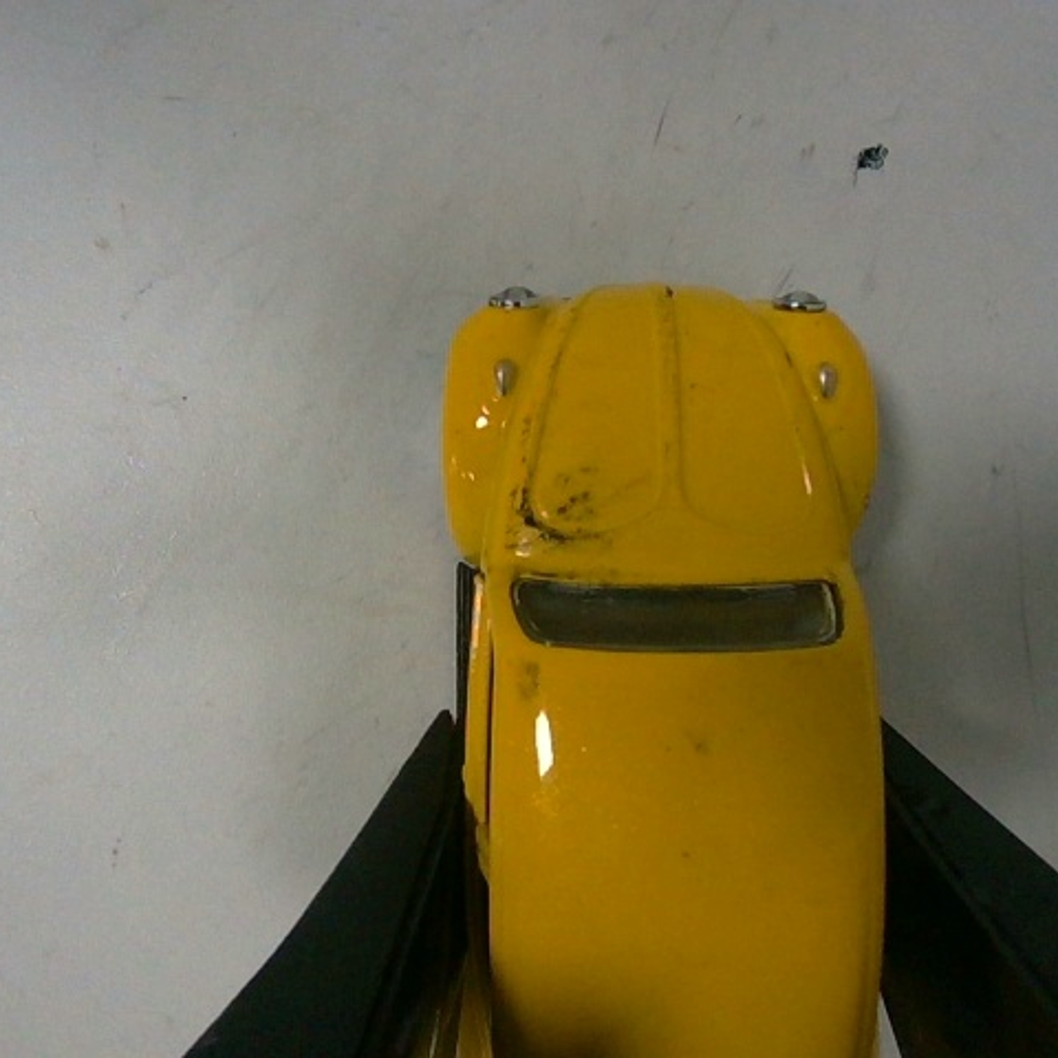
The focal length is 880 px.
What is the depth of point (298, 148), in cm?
11.0
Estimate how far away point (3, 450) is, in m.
0.107
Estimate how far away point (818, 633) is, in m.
0.080
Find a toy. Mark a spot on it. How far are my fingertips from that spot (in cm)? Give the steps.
Where the fingertips would meet: at (609, 736), depth ≈ 10.0 cm
Toy: at (668, 662), depth ≈ 7.6 cm
Ahead = object depth − fingertip depth = 7.6 − 10.0 = -2.4 cm
Right of the fingertips ≈ 0.3 cm
Down from the fingertips ≈ -1.2 cm
Total distance = √(ahead² + right² + down²) = √((-2.4)² + 0.3² + (-1.2)²) = 2.7 cm
